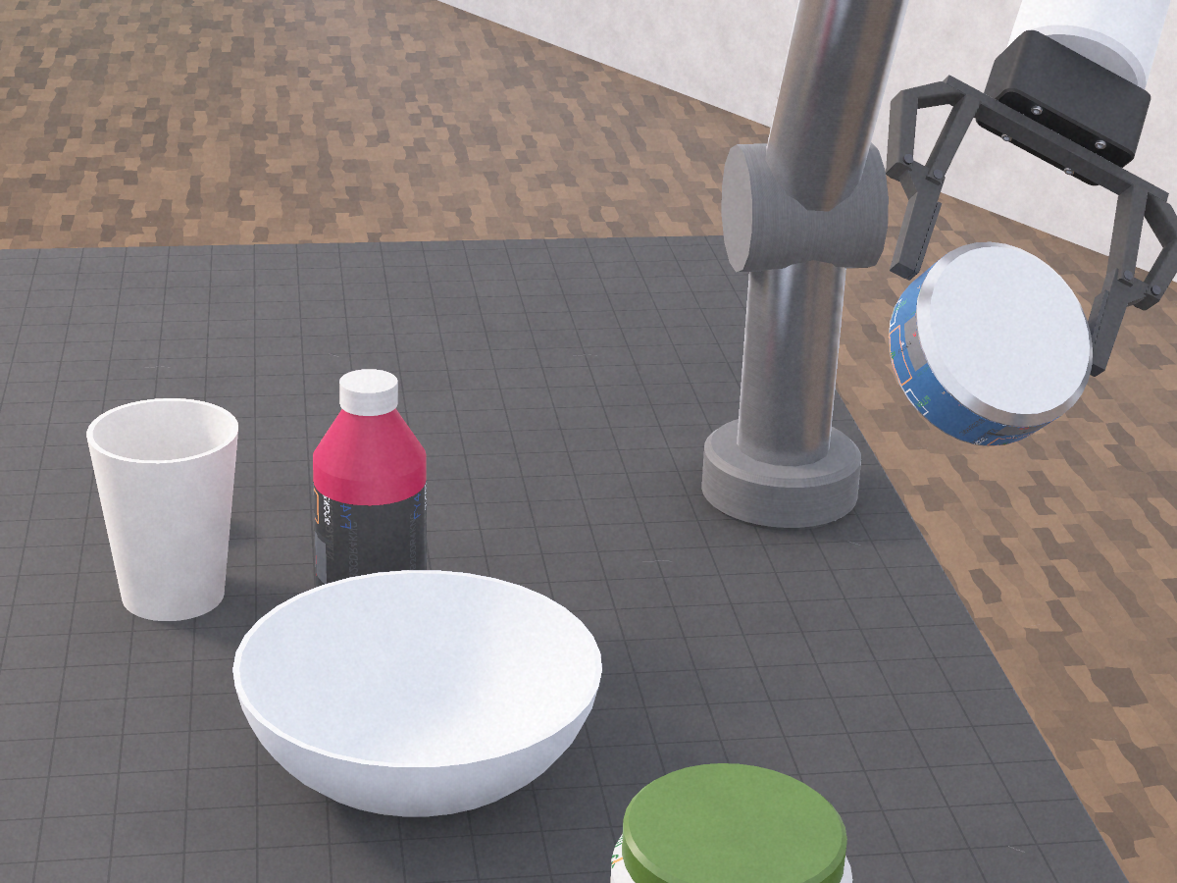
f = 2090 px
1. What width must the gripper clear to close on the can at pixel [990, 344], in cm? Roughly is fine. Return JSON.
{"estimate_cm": 9}
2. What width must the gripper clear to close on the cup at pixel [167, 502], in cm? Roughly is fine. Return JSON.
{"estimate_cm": 7}
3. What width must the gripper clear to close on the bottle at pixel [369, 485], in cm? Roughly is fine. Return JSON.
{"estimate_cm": 6}
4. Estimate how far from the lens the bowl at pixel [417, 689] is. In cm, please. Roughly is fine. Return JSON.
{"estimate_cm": 107}
